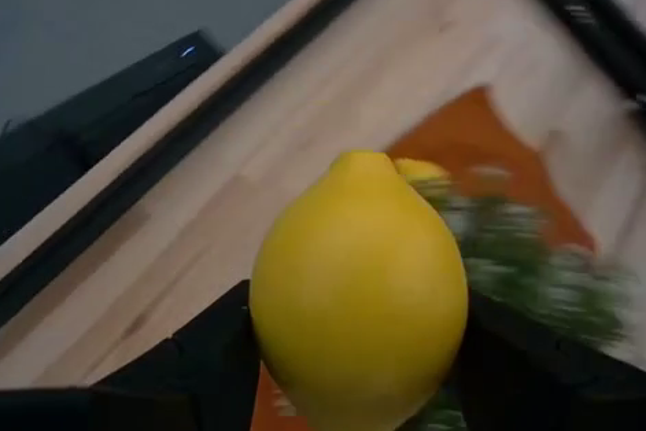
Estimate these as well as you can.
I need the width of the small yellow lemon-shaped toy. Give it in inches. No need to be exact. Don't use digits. Two inches.
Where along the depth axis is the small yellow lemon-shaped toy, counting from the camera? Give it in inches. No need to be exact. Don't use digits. Three inches.
